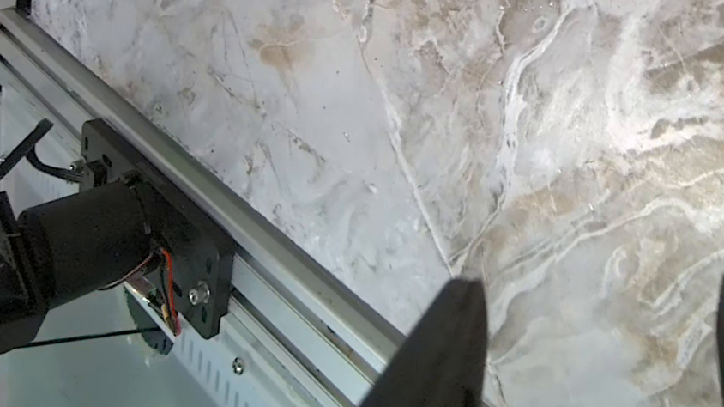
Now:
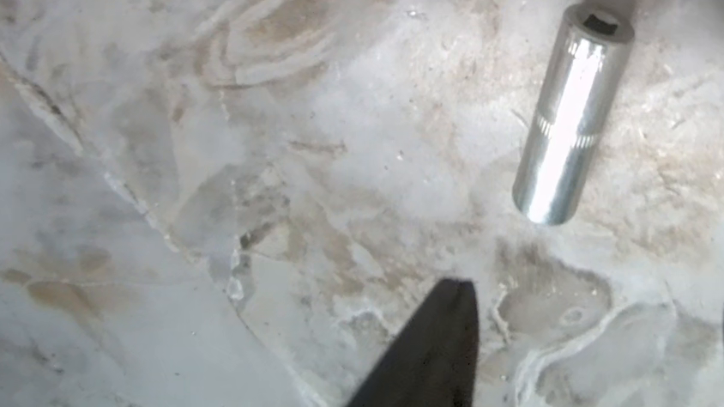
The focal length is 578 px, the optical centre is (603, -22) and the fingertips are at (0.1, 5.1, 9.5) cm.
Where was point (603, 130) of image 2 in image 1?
out of view
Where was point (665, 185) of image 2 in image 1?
out of view
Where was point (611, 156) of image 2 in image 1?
out of view
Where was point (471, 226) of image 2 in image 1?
out of view
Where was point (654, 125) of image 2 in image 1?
out of view
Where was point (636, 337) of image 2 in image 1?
[574, 36]
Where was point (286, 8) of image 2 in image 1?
out of view
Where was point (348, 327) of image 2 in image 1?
[418, 54]
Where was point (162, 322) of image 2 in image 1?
[322, 66]
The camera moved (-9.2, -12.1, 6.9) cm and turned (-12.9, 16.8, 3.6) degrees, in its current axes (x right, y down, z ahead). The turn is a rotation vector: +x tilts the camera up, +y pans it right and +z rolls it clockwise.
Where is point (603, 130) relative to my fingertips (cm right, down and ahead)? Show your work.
Match in image 1: out of view, so can't triangulate
Depth by eye ≈ 14.5 cm
Right of the camera ≈ 0.0 cm
Down from the camera ≈ 3.6 cm
From the fingertips = (right, down, depth) - fingertips = (0.0, 3.6, 14.5) - (0.1, 5.1, 9.5) = (-0.1, -1.5, 5.0) cm
Between the fingers? no
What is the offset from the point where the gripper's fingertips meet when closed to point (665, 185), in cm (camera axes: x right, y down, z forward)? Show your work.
Match in image 1: out of view, so can't triangulate
Depth by eye ≈ 14.6 cm
Right of the camera ≈ 1.6 cm
Down from the camera ≈ 4.9 cm
From the fingertips = (right, down, depth) - fingertips = (1.6, 4.9, 14.6) - (0.1, 5.1, 9.5) = (1.5, -0.2, 5.1) cm
Between the fingers? no
